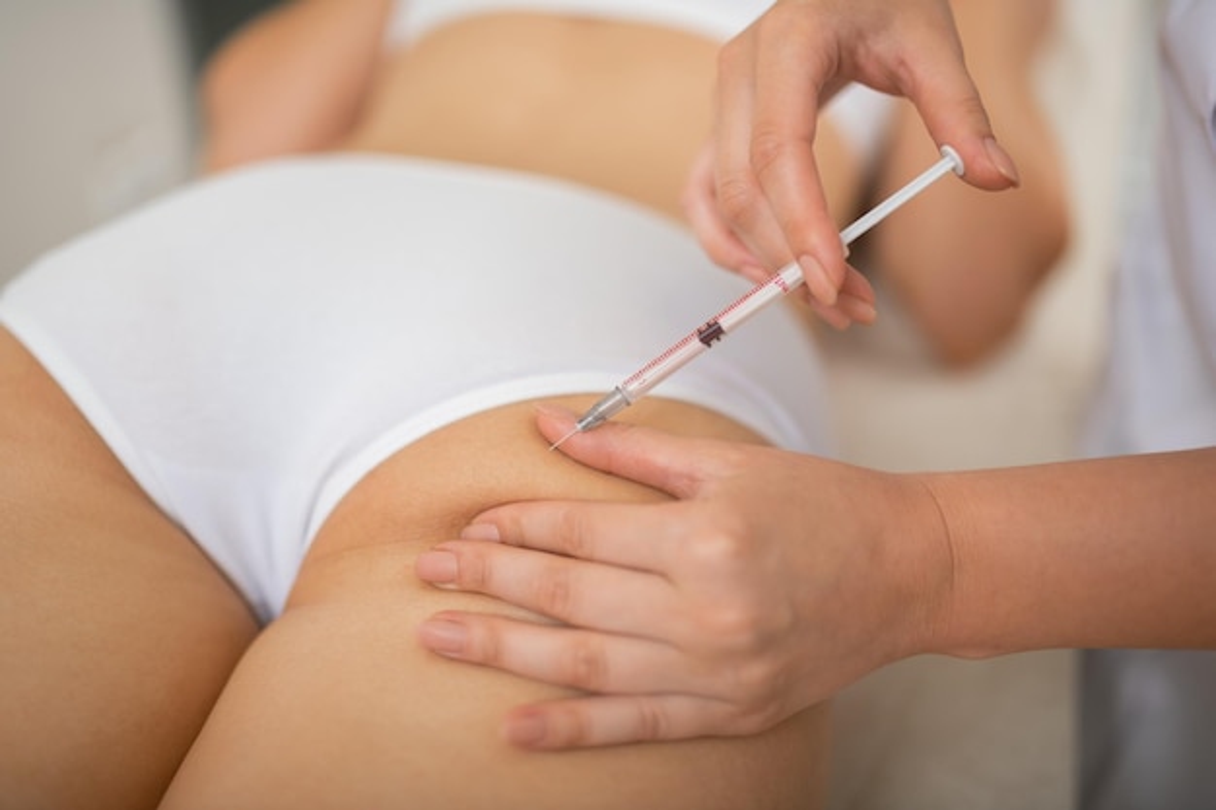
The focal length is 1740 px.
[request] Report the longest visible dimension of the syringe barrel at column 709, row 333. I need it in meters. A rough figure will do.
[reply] 0.07 m.
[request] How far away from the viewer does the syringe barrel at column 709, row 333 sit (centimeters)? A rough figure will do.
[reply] 59 cm.
